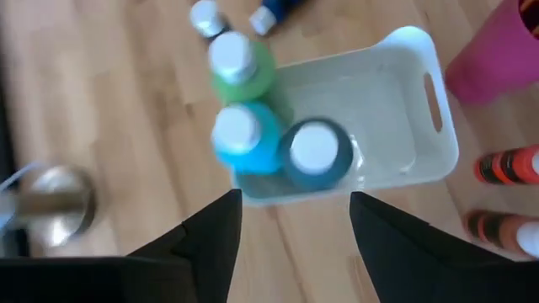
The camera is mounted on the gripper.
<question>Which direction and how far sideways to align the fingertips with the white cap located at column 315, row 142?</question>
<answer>About 15 mm right.</answer>
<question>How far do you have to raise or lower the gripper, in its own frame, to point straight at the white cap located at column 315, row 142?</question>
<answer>Around 7 mm up, I think.</answer>
